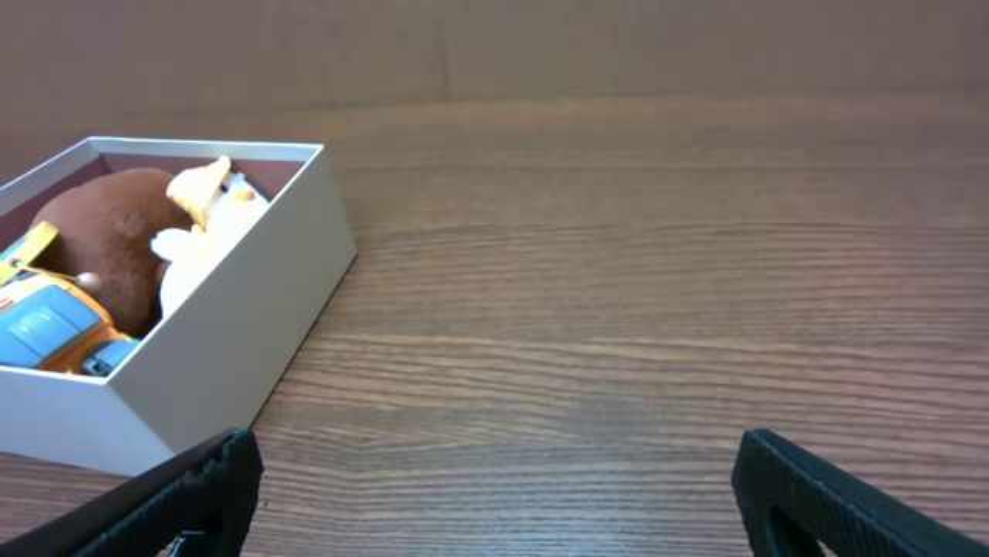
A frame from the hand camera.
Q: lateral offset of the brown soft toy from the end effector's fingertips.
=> left: 235 millimetres
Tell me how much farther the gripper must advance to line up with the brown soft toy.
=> 219 millimetres
